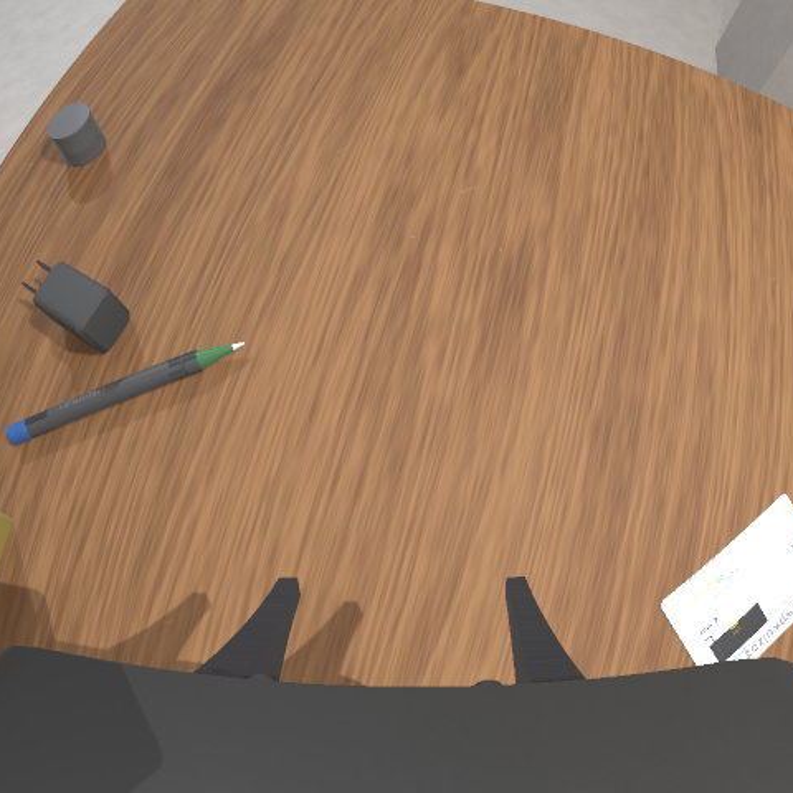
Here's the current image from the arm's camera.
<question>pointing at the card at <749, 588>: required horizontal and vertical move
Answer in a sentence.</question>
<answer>Shift it 151 mm right and 68 mm down.</answer>
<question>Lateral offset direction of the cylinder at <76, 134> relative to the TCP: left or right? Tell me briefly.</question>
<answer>Left, I think.</answer>
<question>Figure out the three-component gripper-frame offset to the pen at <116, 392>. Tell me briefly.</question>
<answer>132 mm left, 16 mm up and 102 mm forward, gripper frame.</answer>
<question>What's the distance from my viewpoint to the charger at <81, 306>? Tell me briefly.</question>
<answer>Looks like 217 mm.</answer>
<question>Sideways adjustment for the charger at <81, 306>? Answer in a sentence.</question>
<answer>I'd say 143 mm left.</answer>
